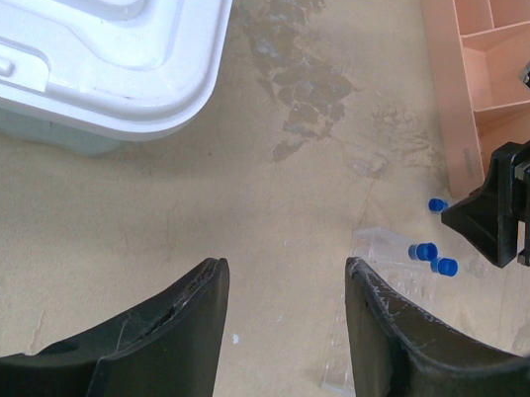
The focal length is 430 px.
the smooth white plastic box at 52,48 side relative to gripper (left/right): Left
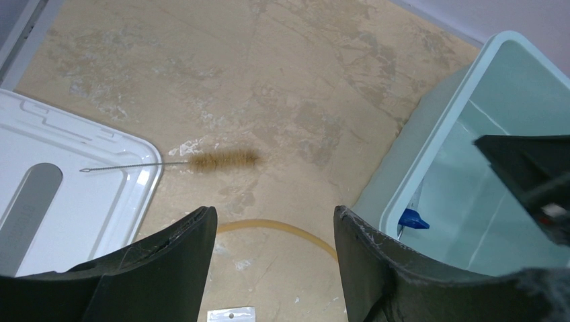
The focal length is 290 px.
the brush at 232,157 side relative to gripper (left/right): Left
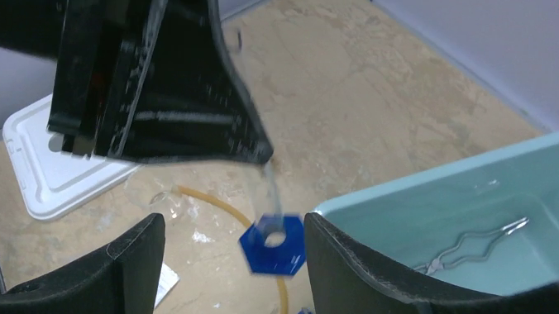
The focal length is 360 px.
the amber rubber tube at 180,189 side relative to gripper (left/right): Left
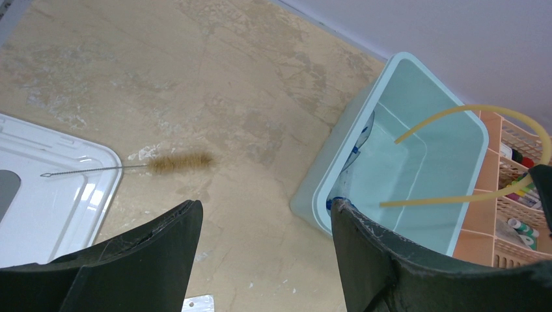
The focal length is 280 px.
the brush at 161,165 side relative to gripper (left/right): Left
